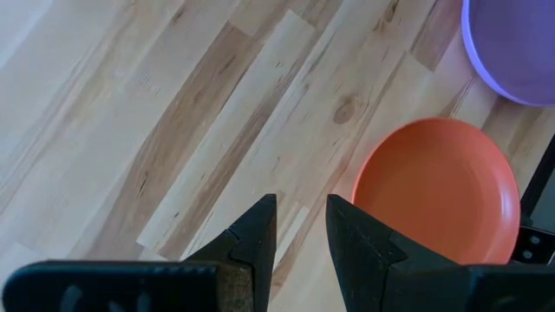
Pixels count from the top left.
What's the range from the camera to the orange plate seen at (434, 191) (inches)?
12.6
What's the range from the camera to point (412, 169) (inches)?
12.3
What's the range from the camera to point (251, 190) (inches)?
11.2
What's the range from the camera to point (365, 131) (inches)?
12.2
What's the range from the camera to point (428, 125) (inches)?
11.6
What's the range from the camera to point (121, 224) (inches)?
10.3
